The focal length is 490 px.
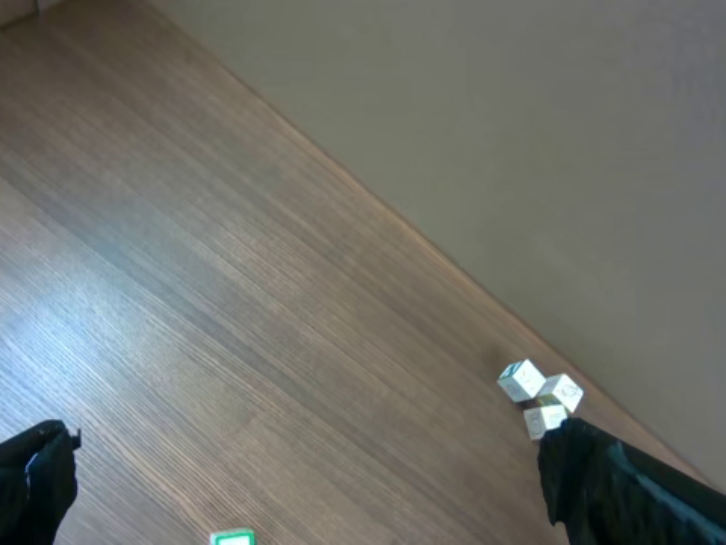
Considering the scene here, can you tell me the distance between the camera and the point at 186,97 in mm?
542

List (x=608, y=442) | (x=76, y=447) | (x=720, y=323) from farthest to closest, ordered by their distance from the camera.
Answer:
1. (x=720, y=323)
2. (x=76, y=447)
3. (x=608, y=442)

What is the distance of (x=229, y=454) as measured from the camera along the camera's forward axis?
412mm

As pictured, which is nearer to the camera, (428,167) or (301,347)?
(301,347)

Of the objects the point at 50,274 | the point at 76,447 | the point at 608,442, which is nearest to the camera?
the point at 608,442

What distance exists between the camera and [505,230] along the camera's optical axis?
20.46 inches

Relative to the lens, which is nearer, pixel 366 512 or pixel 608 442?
pixel 608 442

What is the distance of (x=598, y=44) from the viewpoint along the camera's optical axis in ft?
1.189

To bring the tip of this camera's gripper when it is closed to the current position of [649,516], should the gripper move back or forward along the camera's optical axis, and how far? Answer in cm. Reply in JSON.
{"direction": "back", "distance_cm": 2.0}

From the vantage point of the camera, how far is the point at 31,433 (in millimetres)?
79

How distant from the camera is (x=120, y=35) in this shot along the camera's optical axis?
54.4 cm

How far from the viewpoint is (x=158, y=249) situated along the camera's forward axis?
0.460 meters

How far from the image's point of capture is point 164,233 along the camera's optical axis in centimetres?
46.8

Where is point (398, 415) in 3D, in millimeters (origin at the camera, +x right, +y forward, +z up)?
(34, 487, -140)

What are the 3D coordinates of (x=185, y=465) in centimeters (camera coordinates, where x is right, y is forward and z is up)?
(-14.8, 39.6, -16.1)

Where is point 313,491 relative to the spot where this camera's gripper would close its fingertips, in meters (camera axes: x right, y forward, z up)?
(-0.033, 0.332, -0.158)

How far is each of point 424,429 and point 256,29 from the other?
454 millimetres

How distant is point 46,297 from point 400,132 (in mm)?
371

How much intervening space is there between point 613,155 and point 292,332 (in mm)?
315

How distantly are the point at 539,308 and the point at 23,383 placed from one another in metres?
0.512

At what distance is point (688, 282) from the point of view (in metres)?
0.447

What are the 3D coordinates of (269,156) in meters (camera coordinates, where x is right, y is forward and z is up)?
(-0.106, 0.551, 0.132)

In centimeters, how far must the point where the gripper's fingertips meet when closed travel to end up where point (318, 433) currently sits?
37.3

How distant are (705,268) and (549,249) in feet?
0.408

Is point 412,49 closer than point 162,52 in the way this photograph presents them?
Yes

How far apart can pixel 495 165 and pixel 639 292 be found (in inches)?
7.05

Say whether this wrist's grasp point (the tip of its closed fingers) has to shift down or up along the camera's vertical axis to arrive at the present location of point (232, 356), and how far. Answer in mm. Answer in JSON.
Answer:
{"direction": "down", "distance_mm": 44}
